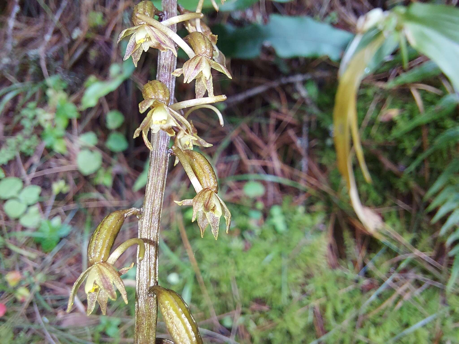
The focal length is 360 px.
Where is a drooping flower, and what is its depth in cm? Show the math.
Position in the image: (105, 263)
Edge pixels: (87, 314), (124, 209)
Size in the image = sqrt((124 - 87)**2 + (314 - 209)**2) = 111 px
Physical size ~ 3.1 cm
Distance = focal length * physical size / size in the image = 360 * 3.1 / 111 = 10.1 cm
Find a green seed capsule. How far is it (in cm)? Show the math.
Position in the image: (107, 235)
Edge pixels: (88, 262), (130, 207)
Size in the image = sqrt((130 - 88)**2 + (262 - 207)**2) = 69 px
Physical size ~ 1.9 cm
Distance = focal length * physical size / size in the image = 360 * 1.9 / 69 = 9.9 cm
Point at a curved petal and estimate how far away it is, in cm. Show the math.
Position in the image: (76, 287)
Edge pixels: (65, 311), (89, 266)
Size in the image = sqrt((89 - 65)**2 + (311 - 266)**2) = 51 px
Physical size ~ 1.4 cm
Distance = focal length * physical size / size in the image = 360 * 1.4 / 51 = 9.9 cm
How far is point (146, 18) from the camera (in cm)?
10.2
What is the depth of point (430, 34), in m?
0.137
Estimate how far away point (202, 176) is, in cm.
10.4
